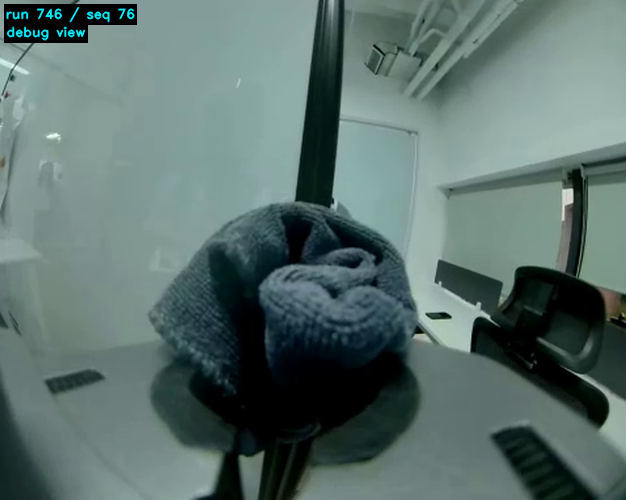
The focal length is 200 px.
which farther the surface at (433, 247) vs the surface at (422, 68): the surface at (433, 247)
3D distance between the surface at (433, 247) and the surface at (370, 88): 191 cm
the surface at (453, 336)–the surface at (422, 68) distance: 220 cm
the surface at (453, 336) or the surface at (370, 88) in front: the surface at (453, 336)
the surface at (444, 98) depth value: 169 cm
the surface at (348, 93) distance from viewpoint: 180 cm
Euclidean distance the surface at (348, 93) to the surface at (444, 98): 115 cm
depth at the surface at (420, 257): 205 cm
